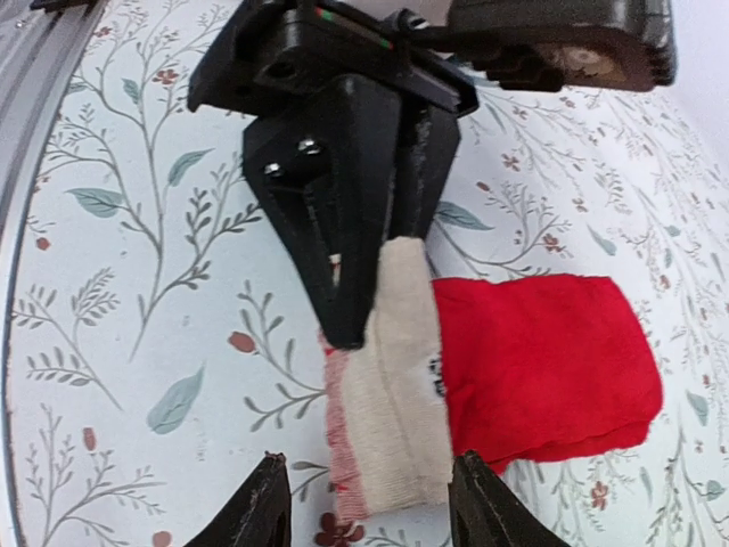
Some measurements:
[request] Could you estimate how far the surface at <409, 50> is from the camera (millimeters)?
[reply] 115
[request] Quick one: depth of the surface at <441, 157> (millimeters)?
[reply] 128
[request] Depth reading at the surface at <436, 221> (millimeters)?
[reply] 184
[request] how about the surface at <418, 117>, is it farther than 50 mm from the camera
[reply] yep
